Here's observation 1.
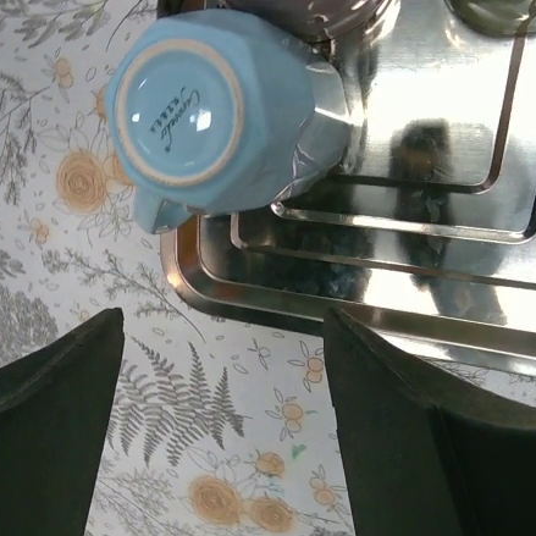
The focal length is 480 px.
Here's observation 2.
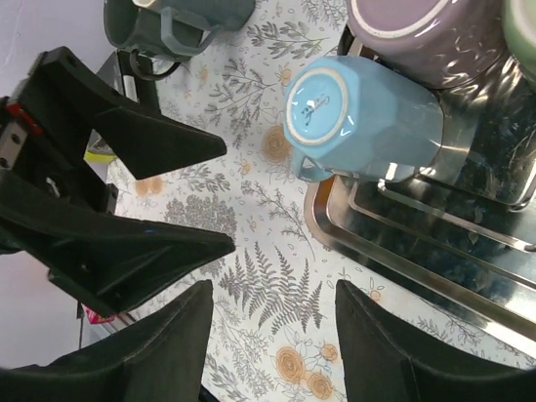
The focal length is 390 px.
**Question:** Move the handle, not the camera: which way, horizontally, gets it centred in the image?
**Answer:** Right

